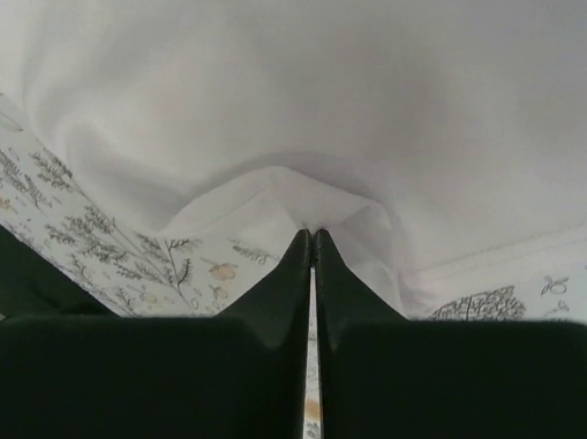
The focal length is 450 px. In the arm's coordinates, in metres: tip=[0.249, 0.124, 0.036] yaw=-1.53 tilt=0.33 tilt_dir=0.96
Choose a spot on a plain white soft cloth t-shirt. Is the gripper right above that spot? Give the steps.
Plain white soft cloth t-shirt: pixel (438, 80)
Going straight down, the gripper lands at: (331, 193)
Error right in the picture ~ 0.031 m
Error up in the picture ~ 0.049 m
Picture right, in the arm's axes = (cos(yaw), sin(yaw)) = (cos(-1.53), sin(-1.53)) = (0.041, -0.999)
Picture up, in the arm's axes = (-sin(yaw), cos(yaw)) = (0.999, 0.041)
Move = error right * picture right + error up * picture up = 0.031 * (0.041, -0.999) + 0.049 * (0.999, 0.041) = (0.050, -0.029) m
New position = tip + move = (0.249, 0.124) + (0.050, -0.029) = (0.299, 0.095) m
Distance to move = sqrt(0.050**2 + (-0.029)**2) = 0.058 m
Lined up (within 0.02 m)? 0.058 >= 0.02, so no
